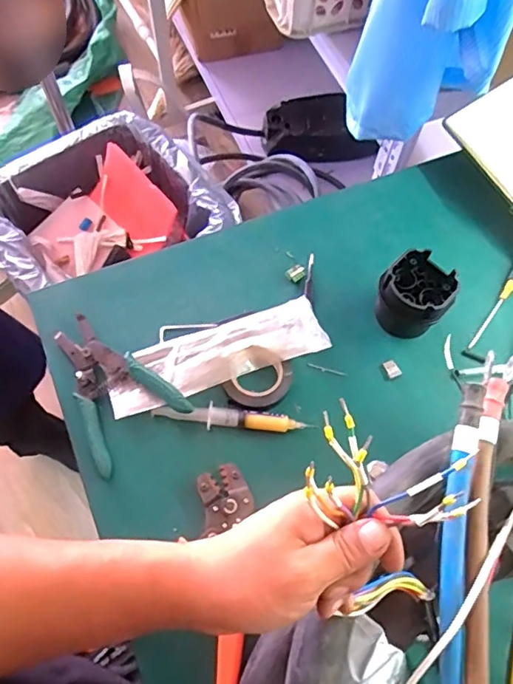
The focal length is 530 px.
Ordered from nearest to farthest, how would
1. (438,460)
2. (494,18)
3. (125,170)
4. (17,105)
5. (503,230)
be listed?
(438,460) → (494,18) → (503,230) → (125,170) → (17,105)

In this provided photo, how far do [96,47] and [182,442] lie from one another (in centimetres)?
190.1

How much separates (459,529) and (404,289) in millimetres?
242

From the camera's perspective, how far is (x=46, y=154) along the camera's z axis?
1.102 meters

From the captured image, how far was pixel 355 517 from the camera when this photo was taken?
0.312m

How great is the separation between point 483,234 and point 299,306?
254mm

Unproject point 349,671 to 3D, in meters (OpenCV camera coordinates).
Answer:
(0.068, 0.242, 0.392)

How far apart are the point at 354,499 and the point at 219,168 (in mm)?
1564

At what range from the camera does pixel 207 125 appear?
5.798 feet

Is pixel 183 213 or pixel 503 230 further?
pixel 183 213

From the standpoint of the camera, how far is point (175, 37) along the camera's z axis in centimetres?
206.8

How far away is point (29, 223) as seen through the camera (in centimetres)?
114.3

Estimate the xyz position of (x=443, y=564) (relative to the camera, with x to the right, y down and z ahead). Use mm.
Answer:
(142, 169, 406)

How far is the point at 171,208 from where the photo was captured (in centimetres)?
104.5

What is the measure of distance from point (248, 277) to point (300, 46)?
1.335m

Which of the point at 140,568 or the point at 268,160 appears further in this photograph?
the point at 268,160

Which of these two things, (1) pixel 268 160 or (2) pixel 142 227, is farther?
(1) pixel 268 160

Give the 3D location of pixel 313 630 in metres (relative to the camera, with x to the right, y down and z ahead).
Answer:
(0.040, 0.204, 0.378)

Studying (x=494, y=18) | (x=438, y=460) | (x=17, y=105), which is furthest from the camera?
(x=17, y=105)

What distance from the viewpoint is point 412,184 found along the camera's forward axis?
0.669 m

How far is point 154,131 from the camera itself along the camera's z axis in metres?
1.126

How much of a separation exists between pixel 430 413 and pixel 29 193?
93.3cm

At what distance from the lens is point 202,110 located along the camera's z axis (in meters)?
1.874
